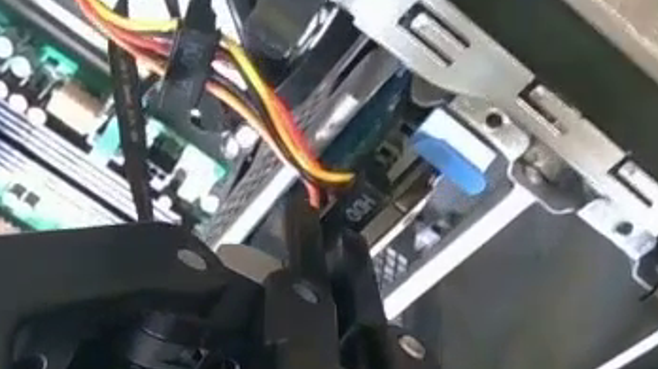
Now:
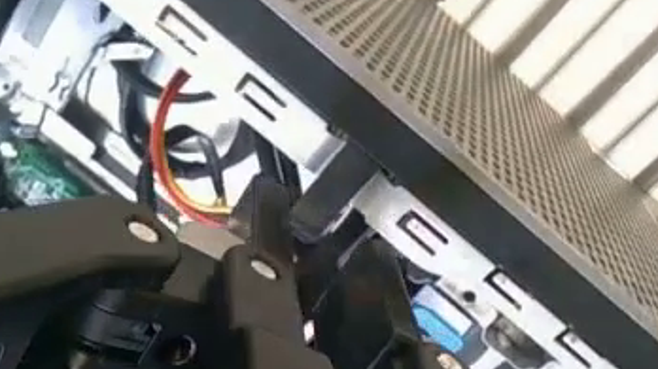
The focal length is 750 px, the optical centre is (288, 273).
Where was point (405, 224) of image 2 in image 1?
[410, 23]
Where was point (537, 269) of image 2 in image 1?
[593, 78]
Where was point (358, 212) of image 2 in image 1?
[345, 13]
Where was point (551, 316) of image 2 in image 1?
[605, 141]
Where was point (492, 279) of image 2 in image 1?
[528, 94]
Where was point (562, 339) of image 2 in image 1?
[617, 171]
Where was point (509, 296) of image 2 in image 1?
[550, 116]
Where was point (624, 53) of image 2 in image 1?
out of view
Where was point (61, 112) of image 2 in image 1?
out of view
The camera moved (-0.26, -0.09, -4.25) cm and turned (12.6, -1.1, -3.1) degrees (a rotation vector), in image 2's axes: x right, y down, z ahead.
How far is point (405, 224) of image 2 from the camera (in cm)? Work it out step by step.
Match in image 1: (410, 23)
Lens distortion: small
Without the rotation = (410, 23) rotated by (-12.6, 1.1, 3.1) degrees = (427, 203)
Disparity in x = 427 − 405 = 22 px
Pixels from centre = 427 − 288 = 139 px
Depth = (focal length × move right − pixels from centre × move ahead) ÷ disparity = (750 × (-0.26) − 139 × (-4.25)) ÷ 22 = (-195 − (-590.75)) ÷ 22 = 395.75 ÷ 22 = 18.0 cm
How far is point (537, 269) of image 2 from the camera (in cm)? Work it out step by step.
Match in image 1: (593, 78)
Lens distortion: small
Without the rotation = (593, 78) rotated by (-12.6, 1.1, 3.1) degrees = (606, 263)
Disparity in x = 606 − 537 = 69 px
Pixels from centre = 606 − 288 = 318 px
Depth = (focal length × move right − pixels from centre × move ahead) ÷ disparity = (750 × (-0.26) − 318 × (-4.25)) ÷ 69 = (-195 − (-1351.5)) ÷ 69 = 1156.5 ÷ 69 = 16.8 cm
